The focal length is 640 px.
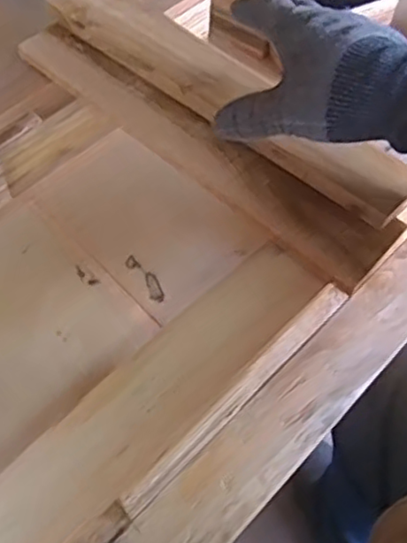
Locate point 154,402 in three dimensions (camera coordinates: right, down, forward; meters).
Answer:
(-0.031, 0.084, 0.413)

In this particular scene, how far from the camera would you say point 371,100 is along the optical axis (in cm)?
37.5

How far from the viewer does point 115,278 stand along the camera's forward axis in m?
0.596

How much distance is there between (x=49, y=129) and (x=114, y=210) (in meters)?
0.120

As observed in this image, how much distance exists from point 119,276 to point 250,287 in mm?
179

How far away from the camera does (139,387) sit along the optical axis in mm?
412

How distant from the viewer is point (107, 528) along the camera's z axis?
0.477 metres

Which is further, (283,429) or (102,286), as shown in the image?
(102,286)

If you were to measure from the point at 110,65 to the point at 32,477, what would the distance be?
1.095ft

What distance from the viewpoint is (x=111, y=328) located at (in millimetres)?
568

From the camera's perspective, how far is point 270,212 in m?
0.478

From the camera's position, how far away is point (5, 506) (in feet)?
1.247

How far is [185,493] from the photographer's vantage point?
48.8 centimetres

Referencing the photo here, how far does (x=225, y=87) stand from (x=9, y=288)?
26.7 cm

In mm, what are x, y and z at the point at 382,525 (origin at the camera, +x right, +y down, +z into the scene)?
(160, 226, 572)

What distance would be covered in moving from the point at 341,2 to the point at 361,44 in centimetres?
33.3

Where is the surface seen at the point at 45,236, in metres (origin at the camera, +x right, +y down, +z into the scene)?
(-0.152, -0.034, 0.617)

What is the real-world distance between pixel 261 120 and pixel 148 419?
20.8 centimetres

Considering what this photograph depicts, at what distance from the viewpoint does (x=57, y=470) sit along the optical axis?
0.391 m
